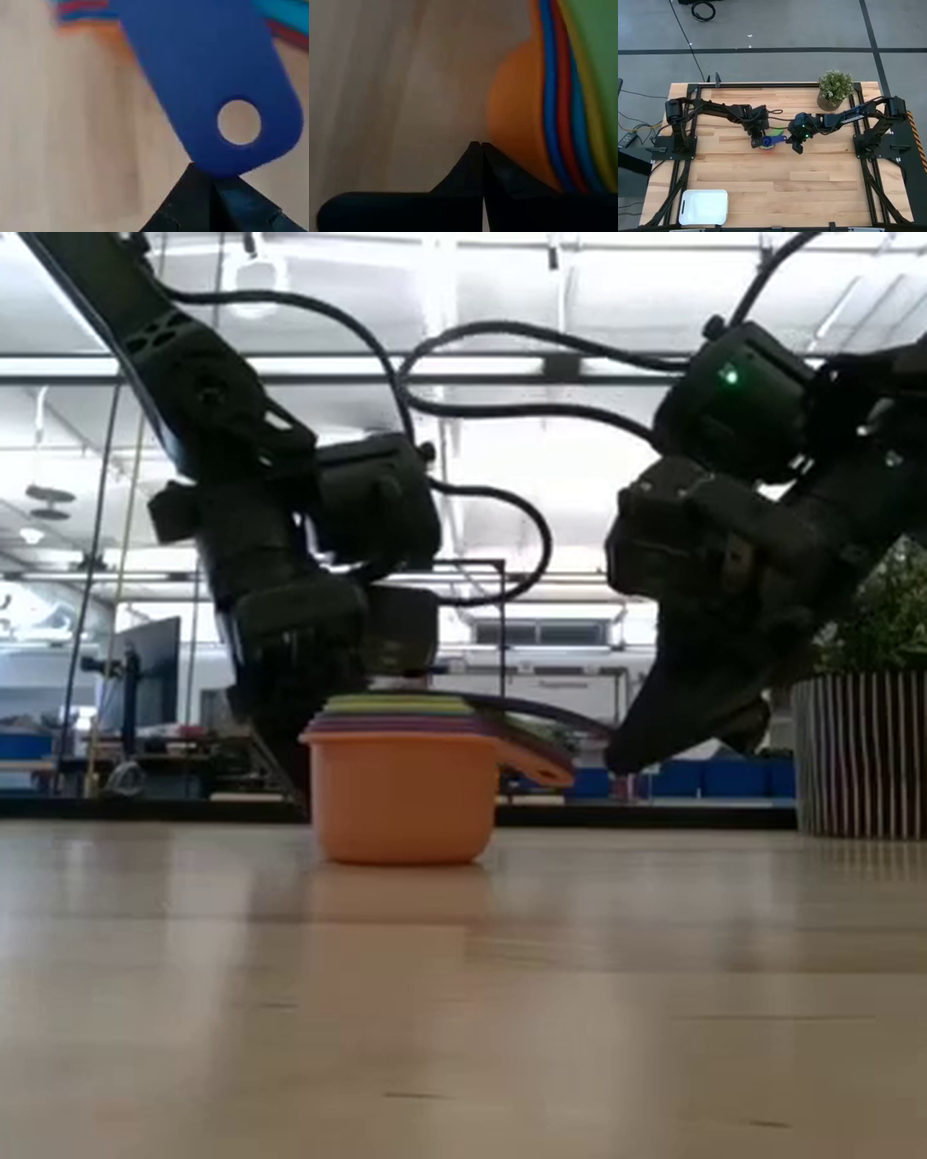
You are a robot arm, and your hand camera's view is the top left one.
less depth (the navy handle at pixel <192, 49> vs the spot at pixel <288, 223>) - The spot at pixel <288, 223>.
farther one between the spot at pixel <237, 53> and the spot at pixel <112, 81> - The spot at pixel <112, 81>.
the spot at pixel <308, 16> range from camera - 95 millimeters.
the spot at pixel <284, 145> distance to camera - 91 millimeters.
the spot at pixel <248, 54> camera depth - 90 millimeters.
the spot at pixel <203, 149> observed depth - 94 millimeters.
